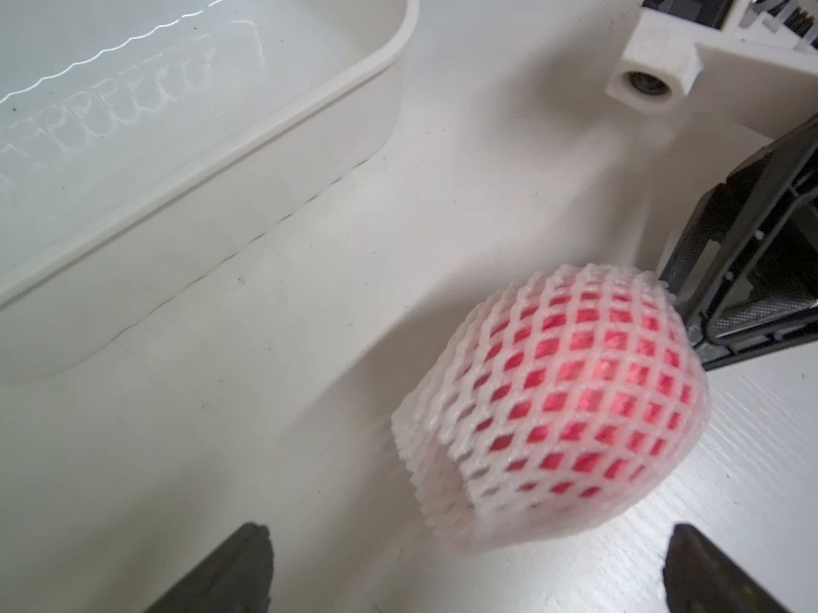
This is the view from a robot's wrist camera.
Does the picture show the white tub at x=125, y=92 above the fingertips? Yes.
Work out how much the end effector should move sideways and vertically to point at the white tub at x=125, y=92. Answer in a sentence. Shift 17.8 cm to the left and 8.2 cm up.
